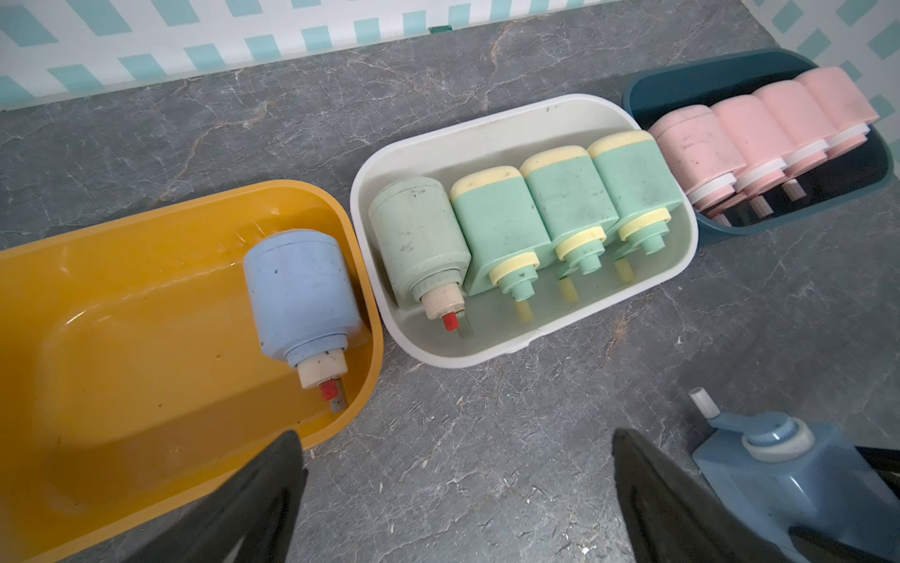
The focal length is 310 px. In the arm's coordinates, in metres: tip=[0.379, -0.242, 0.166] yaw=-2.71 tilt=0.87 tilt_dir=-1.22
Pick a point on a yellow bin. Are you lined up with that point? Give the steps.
Yellow bin: pixel (145, 393)
Where the gripper would land if lowered straight down: (435, 428)
Gap right in the picture ≈ -0.207 m
Gap up in the picture ≈ 0.022 m
Picture right, in the arm's axes = (cos(yaw), sin(yaw)) = (cos(-2.71), sin(-2.71)) = (-0.908, -0.418)
Picture up, in the arm's axes = (-sin(yaw), cos(yaw)) = (0.418, -0.908)
Move = gap right × picture right + gap up × picture up = -0.207 × (-0.908, -0.418) + 0.022 × (0.418, -0.908) = (0.197, 0.067) m
New position = tip + move = (0.379, -0.242) + (0.197, 0.067) = (0.576, -0.175) m
Distance to move = √(0.197² + 0.067²) = 0.208 m
Lined up (within 0.02 m)? 0.208 ≥ 0.02, so no
